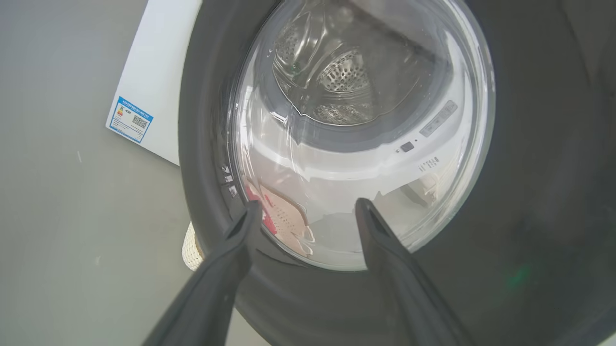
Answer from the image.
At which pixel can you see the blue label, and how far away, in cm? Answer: (131,119), 48.9 cm
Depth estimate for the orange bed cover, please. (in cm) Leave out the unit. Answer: not in the image
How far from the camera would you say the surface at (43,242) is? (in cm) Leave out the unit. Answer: 38.3
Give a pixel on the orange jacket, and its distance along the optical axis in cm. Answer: not in frame
